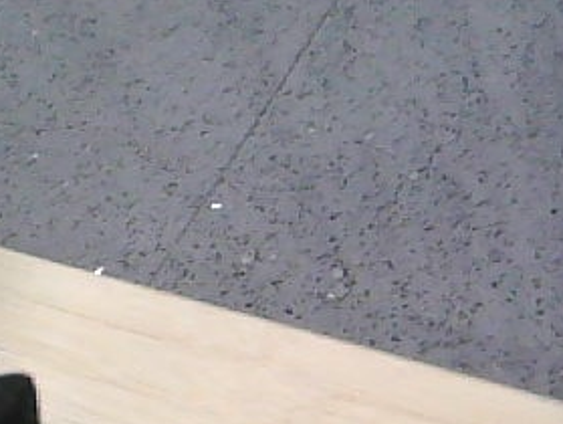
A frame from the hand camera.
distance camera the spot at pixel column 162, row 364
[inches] Around 12.6 inches.
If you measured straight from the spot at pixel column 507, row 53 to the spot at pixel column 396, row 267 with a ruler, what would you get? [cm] Roughly 11.1 centimetres in a straight line.
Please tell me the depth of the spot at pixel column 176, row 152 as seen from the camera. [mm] Looks like 415 millimetres.
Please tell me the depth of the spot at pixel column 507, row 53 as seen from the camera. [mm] Roughly 392 millimetres from the viewpoint.
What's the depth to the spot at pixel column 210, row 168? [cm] Maybe 40.2 centimetres.
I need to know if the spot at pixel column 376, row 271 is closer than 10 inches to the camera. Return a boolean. false
